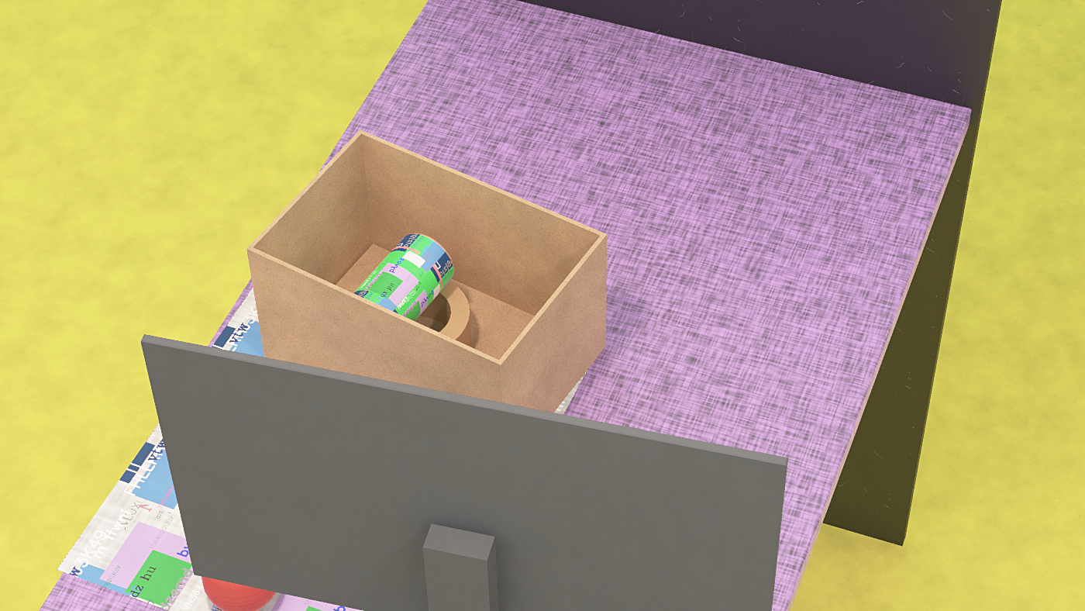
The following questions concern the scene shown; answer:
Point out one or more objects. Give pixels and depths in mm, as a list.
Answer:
- can (409, 276): 2253 mm

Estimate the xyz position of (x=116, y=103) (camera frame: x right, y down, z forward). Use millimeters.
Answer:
(-747, -354, 3873)

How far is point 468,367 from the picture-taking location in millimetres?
2132

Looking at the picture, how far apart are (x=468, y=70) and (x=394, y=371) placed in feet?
1.806

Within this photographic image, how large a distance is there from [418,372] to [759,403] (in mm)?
362

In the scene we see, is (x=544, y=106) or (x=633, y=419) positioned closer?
(x=633, y=419)

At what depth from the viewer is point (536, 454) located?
1.735 m

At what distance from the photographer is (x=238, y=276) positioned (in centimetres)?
359.1

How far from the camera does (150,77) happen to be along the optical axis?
391.8 cm

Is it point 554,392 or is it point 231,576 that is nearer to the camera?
point 231,576

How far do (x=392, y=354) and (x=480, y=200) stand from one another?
0.656 ft

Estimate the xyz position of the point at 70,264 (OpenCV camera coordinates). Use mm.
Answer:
(-772, -67, 3614)

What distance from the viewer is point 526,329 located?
2129mm

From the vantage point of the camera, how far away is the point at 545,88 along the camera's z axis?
102.72 inches

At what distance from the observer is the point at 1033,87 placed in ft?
12.676

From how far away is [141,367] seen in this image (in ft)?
11.362

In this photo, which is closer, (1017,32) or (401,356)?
(401,356)

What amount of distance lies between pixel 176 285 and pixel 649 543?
1934 millimetres
